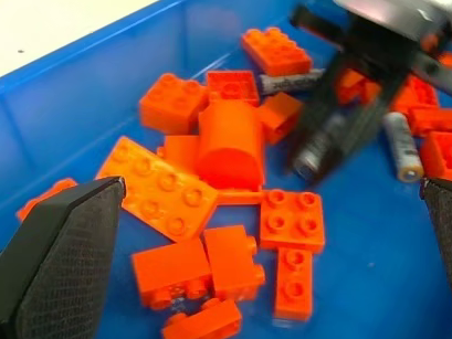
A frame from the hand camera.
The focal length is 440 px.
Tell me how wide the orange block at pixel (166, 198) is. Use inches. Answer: 1.1 in or so.
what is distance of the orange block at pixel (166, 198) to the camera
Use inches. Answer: I'd estimate 8.1 in.
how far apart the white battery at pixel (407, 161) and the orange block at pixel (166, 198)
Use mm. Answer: 130 mm or so.
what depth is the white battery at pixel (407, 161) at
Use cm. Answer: Looks like 23.5 cm.
